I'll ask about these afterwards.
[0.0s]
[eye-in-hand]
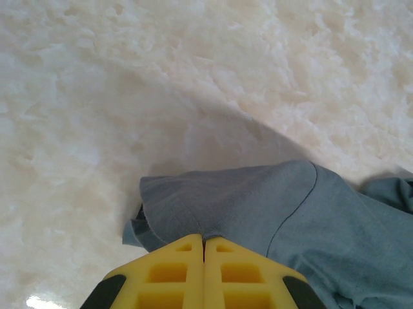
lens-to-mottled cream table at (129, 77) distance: 264 millimetres
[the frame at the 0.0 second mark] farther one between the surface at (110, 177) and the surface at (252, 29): the surface at (252, 29)
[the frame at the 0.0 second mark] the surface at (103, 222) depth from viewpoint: 232 millimetres
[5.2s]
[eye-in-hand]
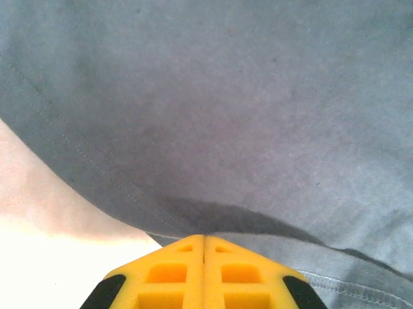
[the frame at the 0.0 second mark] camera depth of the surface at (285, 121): 306 millimetres
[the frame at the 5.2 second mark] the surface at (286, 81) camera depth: 129 millimetres
